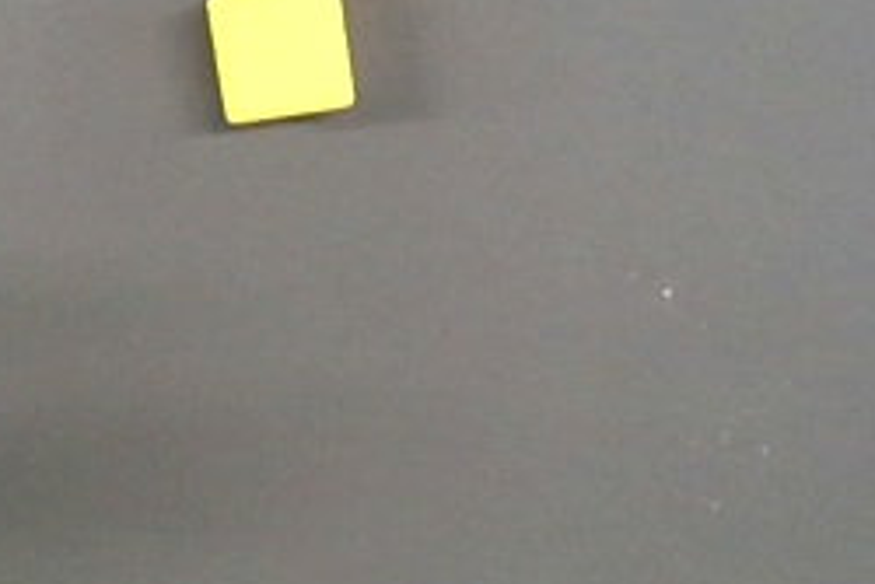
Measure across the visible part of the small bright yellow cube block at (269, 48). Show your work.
Actual size ≈ 5.1 cm
Opposite edges: (213, 57), (345, 38)
Size in pixels = √((345 − 213)² + (57 − 38)²) = 133 px
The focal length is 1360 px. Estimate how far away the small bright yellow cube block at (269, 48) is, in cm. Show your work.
Distance from the camera = focal length × actual size / size in pixels = 1360 × 5.1 / 133 = 52.2 cm
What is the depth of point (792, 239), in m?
0.579
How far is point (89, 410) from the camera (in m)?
0.610
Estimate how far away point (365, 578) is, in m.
0.624
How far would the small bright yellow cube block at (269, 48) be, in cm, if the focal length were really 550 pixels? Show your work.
Distance from the camera = focal length × actual size / size in pixels = 550 × 5.1 / 133 = 21.1 cm
